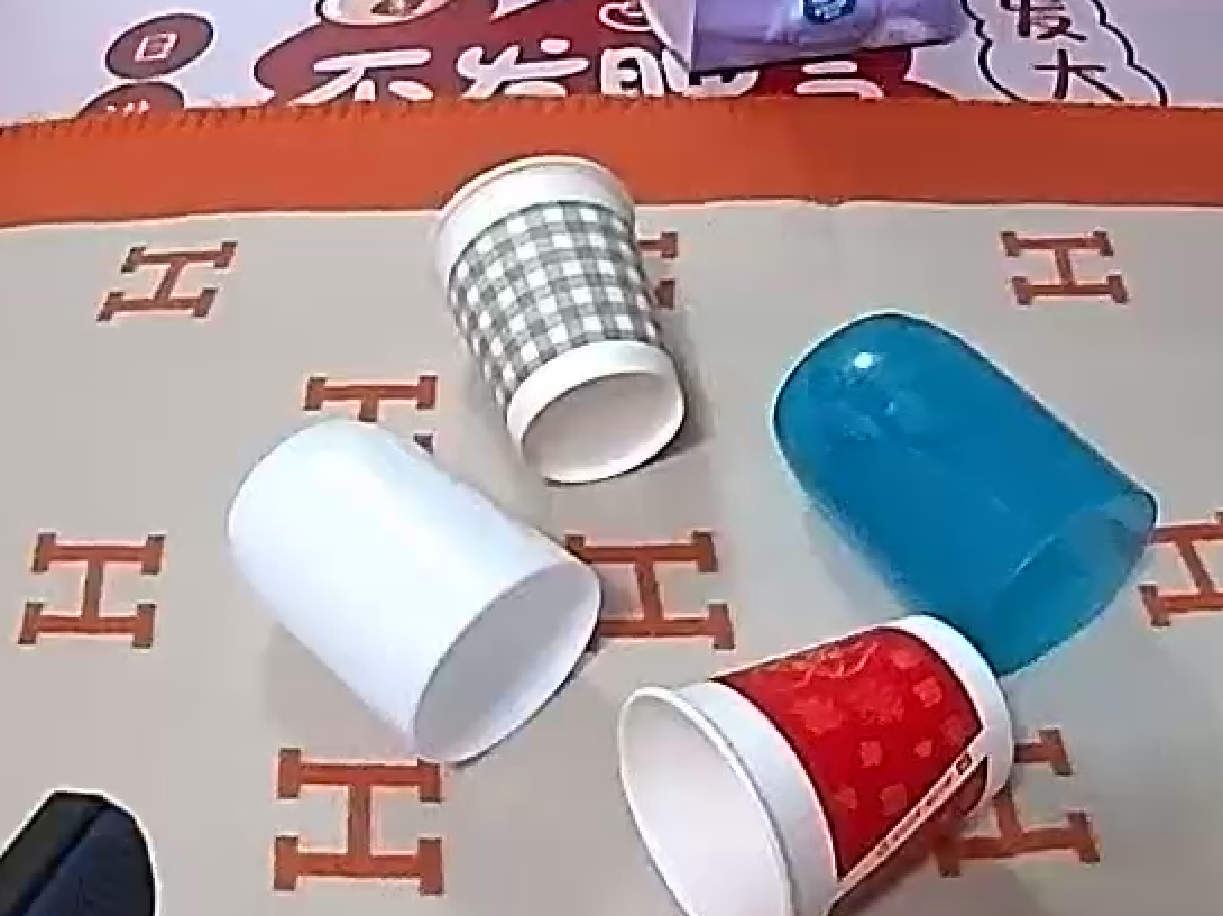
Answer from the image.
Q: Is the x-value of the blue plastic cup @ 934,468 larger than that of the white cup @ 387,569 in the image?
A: yes
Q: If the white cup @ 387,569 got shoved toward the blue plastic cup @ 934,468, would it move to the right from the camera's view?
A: yes
